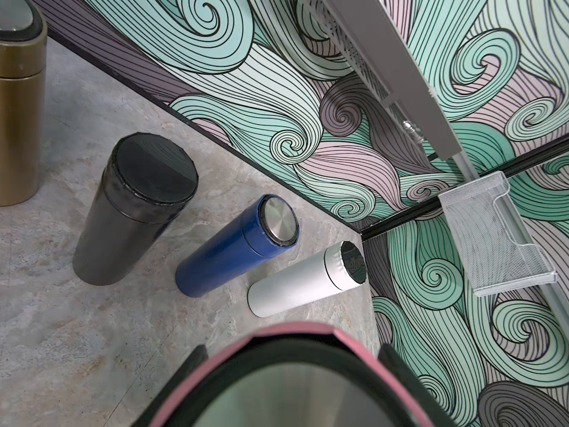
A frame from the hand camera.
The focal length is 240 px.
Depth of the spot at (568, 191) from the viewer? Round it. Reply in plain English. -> Looking through the camera, the spot at (568, 191) is about 0.55 m away.
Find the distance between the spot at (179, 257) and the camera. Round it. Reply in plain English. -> The spot at (179, 257) lies at roughly 0.41 m from the camera.
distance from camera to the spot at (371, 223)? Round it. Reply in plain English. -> Measured from the camera, the spot at (371, 223) is 0.92 m away.
